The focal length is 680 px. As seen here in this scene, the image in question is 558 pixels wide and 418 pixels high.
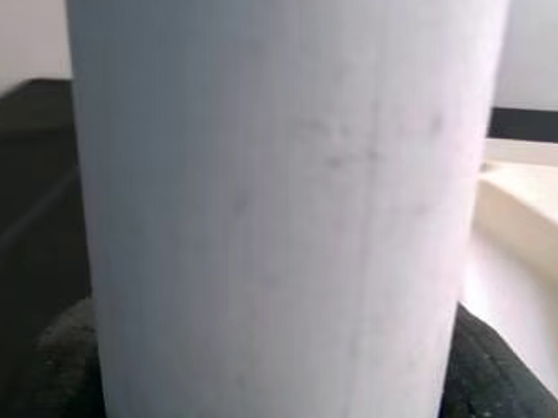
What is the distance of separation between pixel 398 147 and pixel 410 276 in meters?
0.011

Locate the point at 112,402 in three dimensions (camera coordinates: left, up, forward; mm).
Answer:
(16, -19, 63)

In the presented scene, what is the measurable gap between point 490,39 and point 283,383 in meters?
0.032

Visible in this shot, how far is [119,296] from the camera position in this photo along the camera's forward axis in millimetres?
58

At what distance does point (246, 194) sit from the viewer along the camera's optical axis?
52 millimetres

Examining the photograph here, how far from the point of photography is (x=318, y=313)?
5.4cm

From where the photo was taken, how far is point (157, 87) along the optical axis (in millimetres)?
52

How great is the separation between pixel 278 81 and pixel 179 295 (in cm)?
1.9

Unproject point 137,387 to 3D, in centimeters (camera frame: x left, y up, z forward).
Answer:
(1.3, -1.6, 5.9)

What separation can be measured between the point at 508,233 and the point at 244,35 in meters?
0.389

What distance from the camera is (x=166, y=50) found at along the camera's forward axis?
0.169ft

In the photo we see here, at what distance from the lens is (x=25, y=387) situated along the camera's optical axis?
6.6 centimetres

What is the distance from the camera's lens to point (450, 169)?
0.056 metres

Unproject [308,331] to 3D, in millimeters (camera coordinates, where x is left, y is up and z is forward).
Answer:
(-2, -10, 55)

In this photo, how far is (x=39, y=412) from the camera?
0.062 meters

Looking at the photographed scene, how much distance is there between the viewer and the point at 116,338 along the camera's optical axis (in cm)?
5.9
